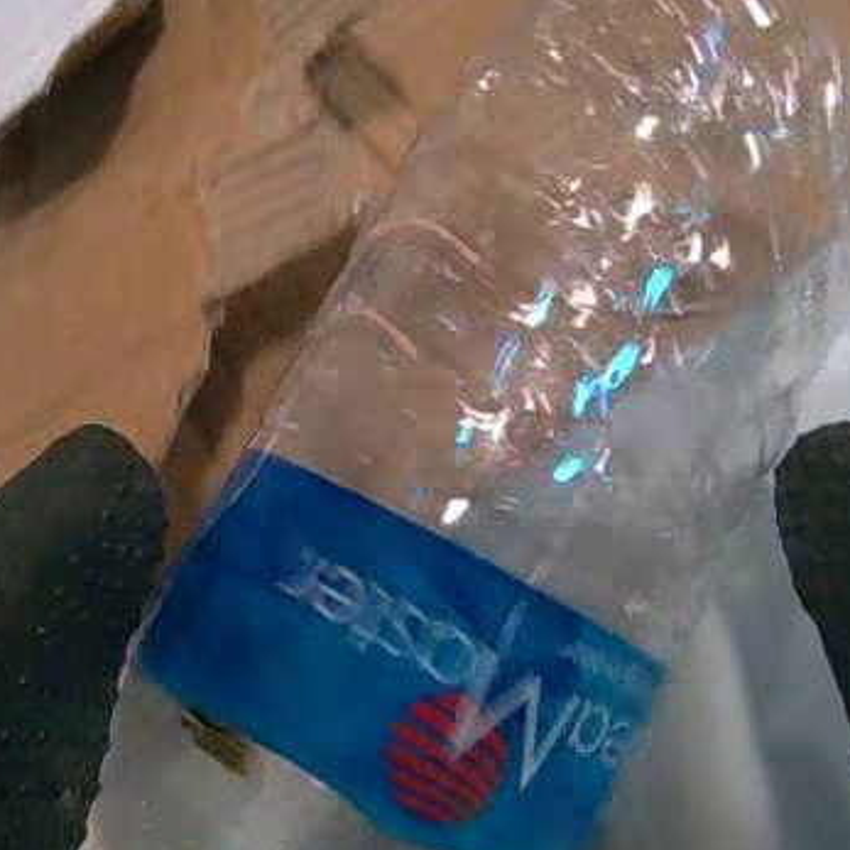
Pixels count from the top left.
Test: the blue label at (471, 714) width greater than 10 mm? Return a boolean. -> true
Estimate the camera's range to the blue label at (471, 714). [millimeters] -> 88 mm
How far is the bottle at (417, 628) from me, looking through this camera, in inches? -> 3.4 in
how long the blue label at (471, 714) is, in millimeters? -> 46 mm
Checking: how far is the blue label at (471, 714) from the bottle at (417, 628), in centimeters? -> 1.0 cm
